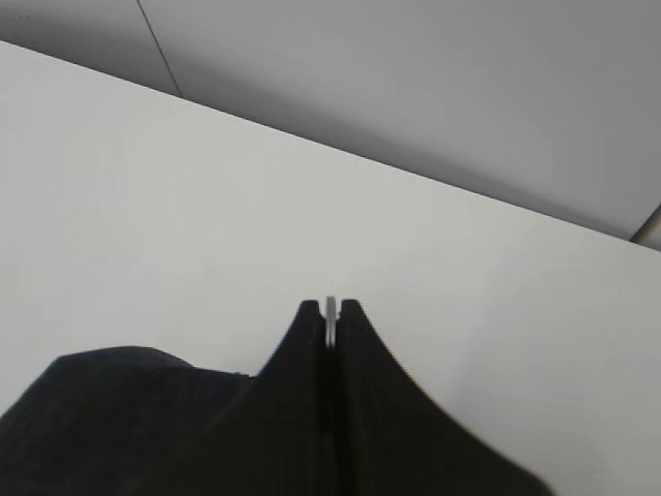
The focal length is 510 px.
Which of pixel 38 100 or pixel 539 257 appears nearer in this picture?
pixel 539 257

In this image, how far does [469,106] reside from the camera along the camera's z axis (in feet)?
1.106

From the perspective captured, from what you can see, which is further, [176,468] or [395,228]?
[395,228]

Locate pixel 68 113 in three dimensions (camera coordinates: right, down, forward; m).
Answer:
(-0.221, -0.097, 0.428)

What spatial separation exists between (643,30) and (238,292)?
0.871 ft

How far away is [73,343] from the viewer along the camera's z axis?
324 millimetres

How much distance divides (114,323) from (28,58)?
0.294 metres

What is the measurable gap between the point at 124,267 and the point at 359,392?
30.5 centimetres

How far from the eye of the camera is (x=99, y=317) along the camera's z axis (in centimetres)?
33.1

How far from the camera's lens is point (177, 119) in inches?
16.36

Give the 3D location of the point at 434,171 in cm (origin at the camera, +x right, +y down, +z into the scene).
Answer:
(8.2, -4.7, 40.8)

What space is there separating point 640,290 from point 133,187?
1.149 feet

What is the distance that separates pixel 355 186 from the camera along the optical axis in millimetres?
368

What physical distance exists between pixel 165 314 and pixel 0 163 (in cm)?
20.5

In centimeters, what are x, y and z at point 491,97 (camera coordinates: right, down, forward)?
(10.0, -8.3, 32.2)

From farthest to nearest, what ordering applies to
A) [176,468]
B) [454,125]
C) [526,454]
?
[454,125] > [526,454] > [176,468]

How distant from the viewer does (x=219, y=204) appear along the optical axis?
0.370m

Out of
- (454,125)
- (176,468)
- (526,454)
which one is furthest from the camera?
(454,125)

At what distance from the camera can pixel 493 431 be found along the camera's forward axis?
0.893 ft

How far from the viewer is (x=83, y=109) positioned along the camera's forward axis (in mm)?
430

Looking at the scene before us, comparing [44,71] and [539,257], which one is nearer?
[539,257]

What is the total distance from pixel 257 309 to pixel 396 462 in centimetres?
26.7

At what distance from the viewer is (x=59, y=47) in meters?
0.534
